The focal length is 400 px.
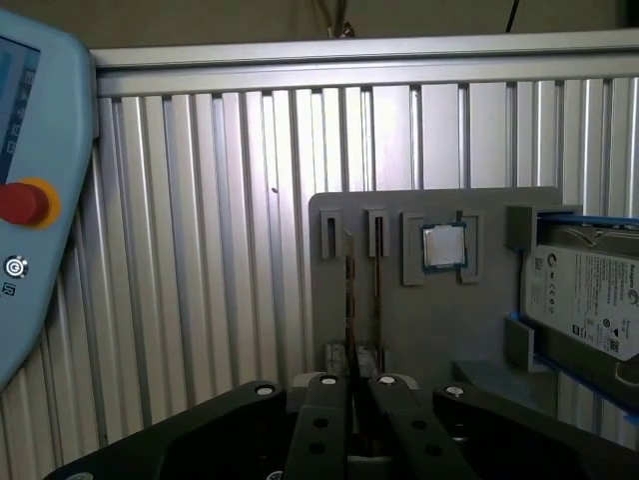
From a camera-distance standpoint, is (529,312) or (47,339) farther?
(47,339)

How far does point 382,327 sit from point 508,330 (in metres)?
0.103

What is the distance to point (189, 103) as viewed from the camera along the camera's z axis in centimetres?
31.2

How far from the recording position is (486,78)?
1.034 feet

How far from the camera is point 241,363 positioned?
0.334m

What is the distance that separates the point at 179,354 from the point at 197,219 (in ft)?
0.378

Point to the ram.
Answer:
[349, 301]

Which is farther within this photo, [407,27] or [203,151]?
[407,27]

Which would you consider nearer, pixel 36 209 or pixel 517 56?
pixel 36 209

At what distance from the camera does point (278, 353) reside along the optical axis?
334 mm

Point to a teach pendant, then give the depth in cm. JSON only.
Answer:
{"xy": [31, 200], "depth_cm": 26.8}

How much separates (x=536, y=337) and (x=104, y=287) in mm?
347

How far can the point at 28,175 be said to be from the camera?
283 mm

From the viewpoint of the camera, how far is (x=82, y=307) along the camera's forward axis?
326mm

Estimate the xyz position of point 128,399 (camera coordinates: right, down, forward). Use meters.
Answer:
(-0.164, 0.132, 0.335)

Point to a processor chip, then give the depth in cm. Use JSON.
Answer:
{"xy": [442, 246], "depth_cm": 30.9}

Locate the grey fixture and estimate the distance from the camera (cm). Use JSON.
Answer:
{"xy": [430, 329], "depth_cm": 32.7}

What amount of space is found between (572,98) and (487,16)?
0.130m

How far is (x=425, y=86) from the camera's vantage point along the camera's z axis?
0.315 metres

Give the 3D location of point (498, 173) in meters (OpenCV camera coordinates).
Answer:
(0.147, -0.058, 0.323)

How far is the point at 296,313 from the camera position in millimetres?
331
